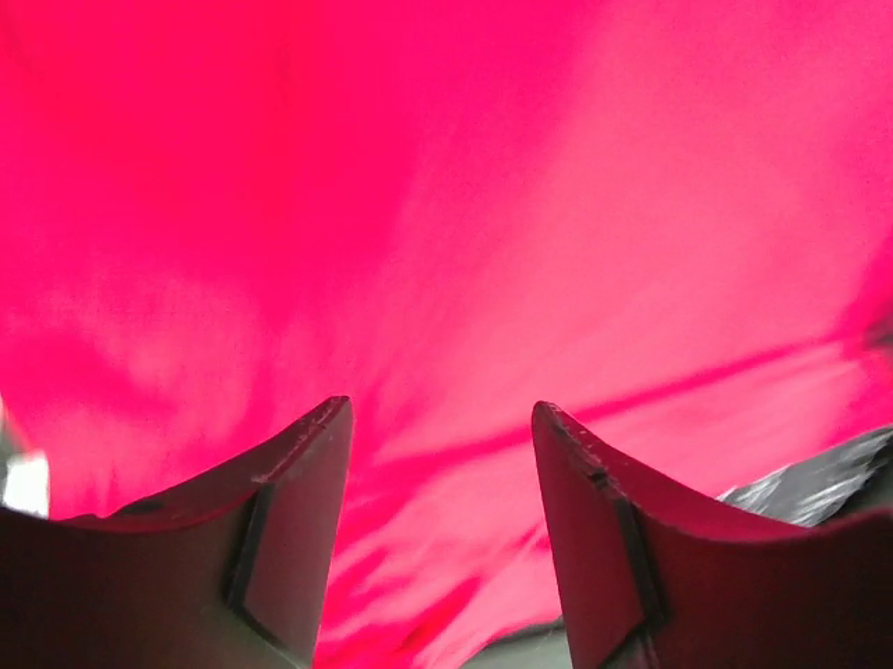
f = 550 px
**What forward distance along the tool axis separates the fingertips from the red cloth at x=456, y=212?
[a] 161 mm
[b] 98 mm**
[b]

